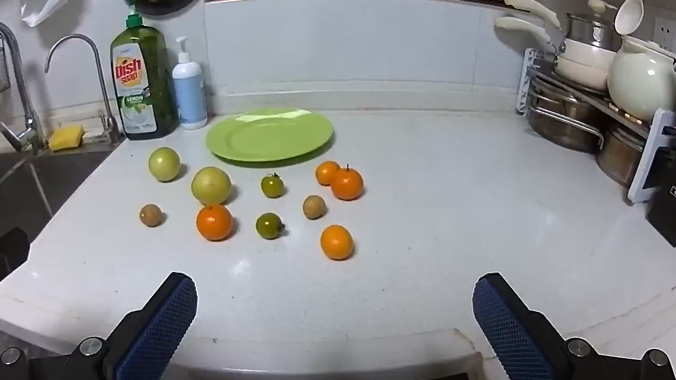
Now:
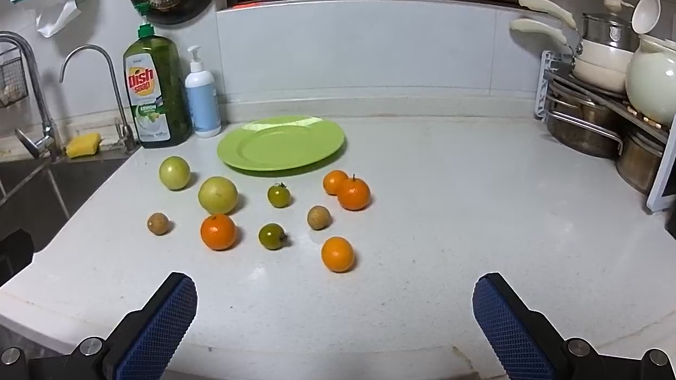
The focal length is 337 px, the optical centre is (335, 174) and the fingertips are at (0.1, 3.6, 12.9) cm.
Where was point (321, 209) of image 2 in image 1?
[317, 198]
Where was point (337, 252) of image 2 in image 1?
[336, 240]
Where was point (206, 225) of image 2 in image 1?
[203, 216]
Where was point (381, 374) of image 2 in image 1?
[385, 359]
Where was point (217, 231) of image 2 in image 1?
[213, 221]
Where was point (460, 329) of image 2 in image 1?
[460, 312]
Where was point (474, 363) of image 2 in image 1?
[476, 344]
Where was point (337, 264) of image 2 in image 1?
[336, 252]
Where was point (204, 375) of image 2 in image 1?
[205, 368]
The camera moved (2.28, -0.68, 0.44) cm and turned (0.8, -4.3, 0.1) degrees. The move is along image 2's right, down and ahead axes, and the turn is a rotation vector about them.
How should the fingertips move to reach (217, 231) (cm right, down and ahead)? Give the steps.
In image 1: (213, 221)
Lens distortion: small
Without the rotation = (213, 221) rotated by (-0.8, 4.3, -0.1) degrees = (241, 225)
Parallax in x = 241 − 217 = 24 px
Pixels from centre = 241 − 335 = -94 px
Depth = (focal length × move right − pixels from centre × move ahead) ÷ parallax = (337 × 2.28 − (-94) × 0.44) ÷ 24 = (768.36 − (-41.36)) ÷ 24 = 809.72 ÷ 24 = 33.7 cm
Right of the camera ≈ -12.5 cm
Down from the camera ≈ 6.1 cm
From the fingertips = (right, down, depth) − fingertips = (-12.5, 6.1, 33.7) − (0.1, 3.6, 12.9) = (-12.6, 2.5, 20.8) cm
Between the fingers? no
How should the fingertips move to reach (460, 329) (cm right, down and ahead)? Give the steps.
In image 1: (460, 312)
Lens distortion: too large to triangulate
Depth ≈ 25.5 cm
Right of the camera ≈ 10.9 cm
Down from the camera ≈ 13.5 cm
From the fingertips = (right, down, depth) − fingertips = (10.9, 13.5, 25.5) − (0.1, 3.6, 12.9) = (10.8, 9.9, 12.6) cm
Between the fingers? no
